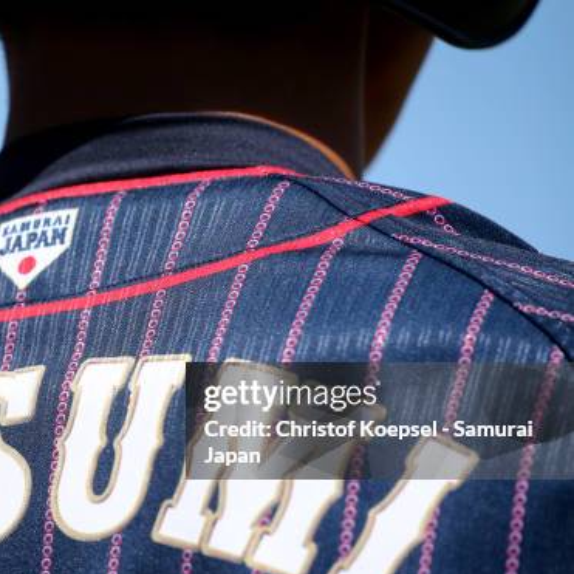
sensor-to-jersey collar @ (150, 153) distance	75.6 centimeters
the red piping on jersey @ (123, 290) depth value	72.9 centimeters
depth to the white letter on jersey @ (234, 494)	67.4 centimeters
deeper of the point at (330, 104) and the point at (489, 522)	the point at (330, 104)
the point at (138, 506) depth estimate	68.5 centimeters
